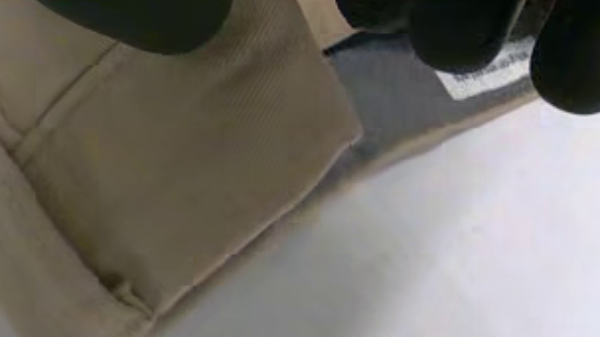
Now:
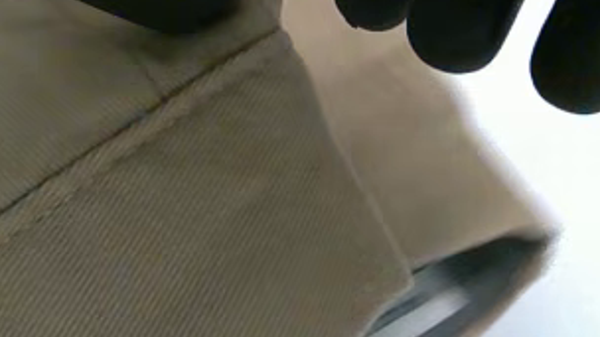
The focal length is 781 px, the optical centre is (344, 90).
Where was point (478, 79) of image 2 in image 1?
out of view
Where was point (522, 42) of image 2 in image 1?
out of view
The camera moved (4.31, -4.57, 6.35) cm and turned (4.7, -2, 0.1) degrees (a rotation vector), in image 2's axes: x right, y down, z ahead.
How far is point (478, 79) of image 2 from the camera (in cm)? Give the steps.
In image 1: out of view, so can't triangulate
Estimated depth ≈ 34.6 cm
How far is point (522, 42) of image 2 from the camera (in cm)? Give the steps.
In image 1: out of view, so can't triangulate
Estimated depth ≈ 38.4 cm
